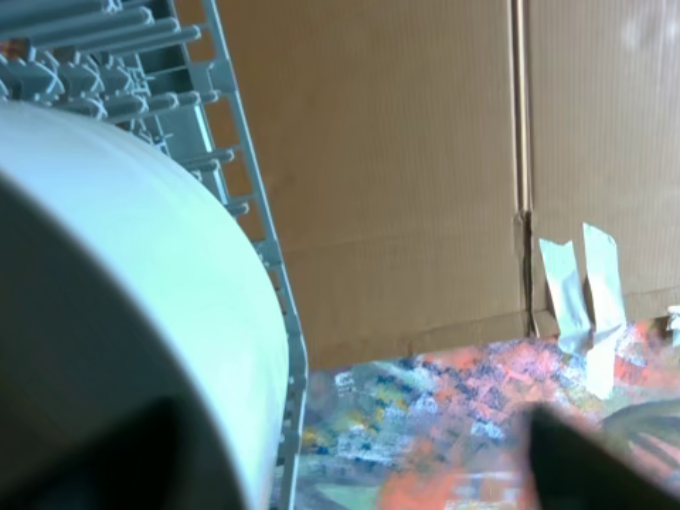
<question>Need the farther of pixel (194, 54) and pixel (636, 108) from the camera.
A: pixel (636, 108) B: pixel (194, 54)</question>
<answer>A</answer>
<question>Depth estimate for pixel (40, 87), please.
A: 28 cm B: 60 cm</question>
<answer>A</answer>
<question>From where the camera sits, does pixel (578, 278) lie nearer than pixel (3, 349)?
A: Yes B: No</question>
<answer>B</answer>
